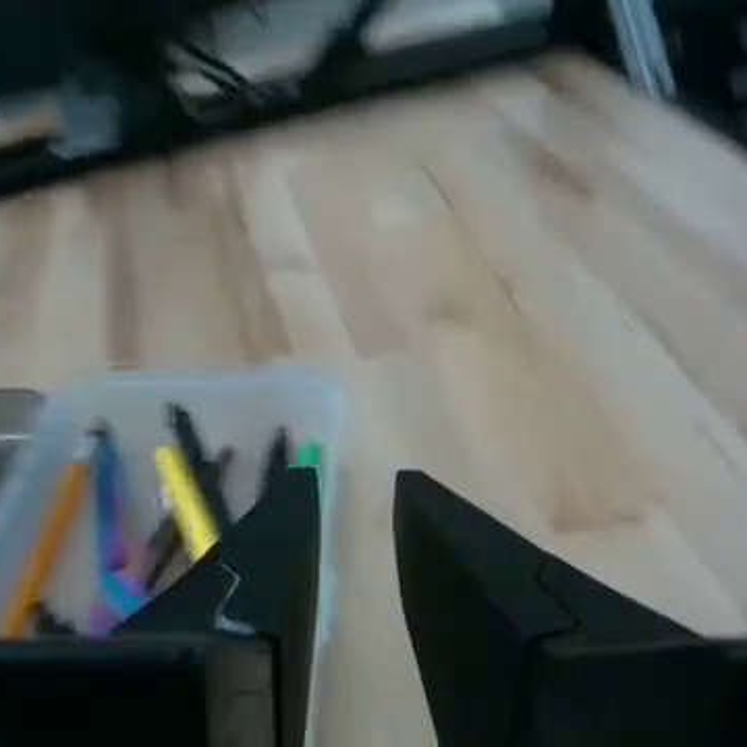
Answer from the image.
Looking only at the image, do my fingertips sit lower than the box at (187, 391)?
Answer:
Yes.
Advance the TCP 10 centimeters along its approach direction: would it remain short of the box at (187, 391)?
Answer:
yes
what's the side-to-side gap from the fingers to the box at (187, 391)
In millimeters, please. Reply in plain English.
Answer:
Lining my fingers up with the box at (187, 391) takes a sideways move of 68 millimeters to the left.
